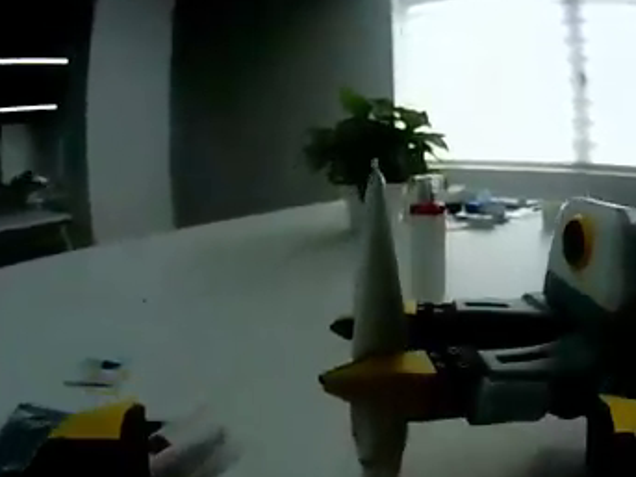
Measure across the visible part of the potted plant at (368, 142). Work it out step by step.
Actual size ~ 27.9 cm
Edges: (326, 175), (411, 109)
Size in pixels = sqrt((411 - 326)**2 + (175 - 109)**2) = 108 px
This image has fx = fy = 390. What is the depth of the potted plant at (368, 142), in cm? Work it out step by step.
Distance from the camera = focal length * actual size / size in pixels = 390 * 27.9 / 108 = 100.8 cm
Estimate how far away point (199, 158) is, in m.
3.528
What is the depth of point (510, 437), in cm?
23.9
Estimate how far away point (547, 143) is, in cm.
206.5
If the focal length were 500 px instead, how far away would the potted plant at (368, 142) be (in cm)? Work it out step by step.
Distance from the camera = focal length * actual size / size in pixels = 500 * 27.9 / 108 = 129.2 cm
